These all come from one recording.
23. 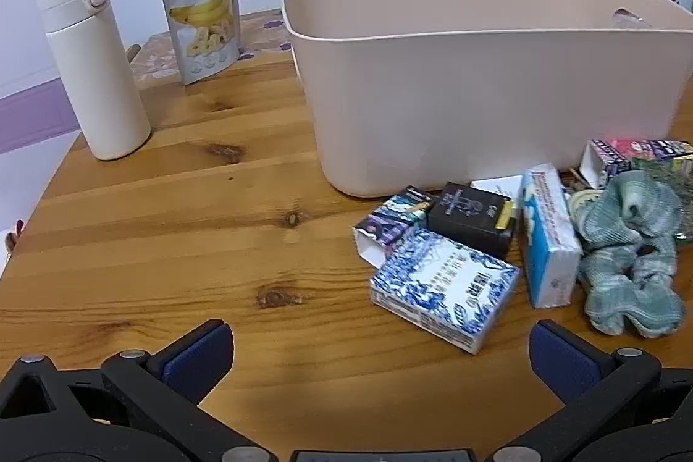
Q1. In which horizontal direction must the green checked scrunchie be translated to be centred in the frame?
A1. left

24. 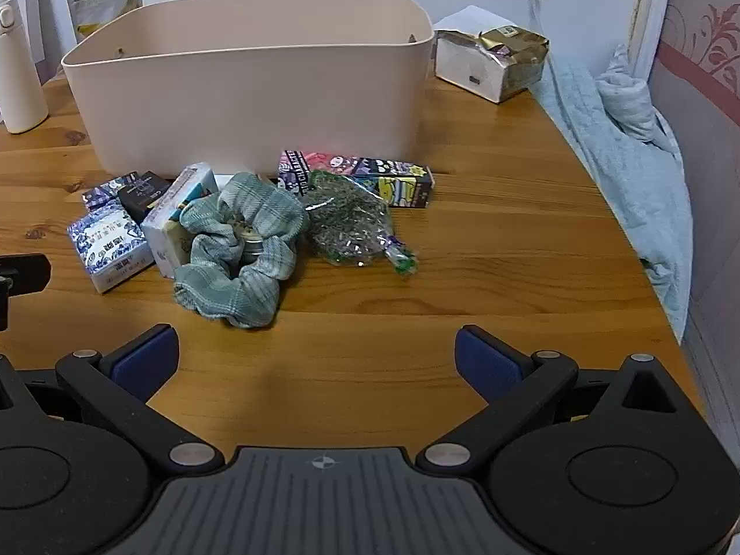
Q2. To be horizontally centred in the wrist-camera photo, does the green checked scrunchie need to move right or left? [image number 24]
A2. right

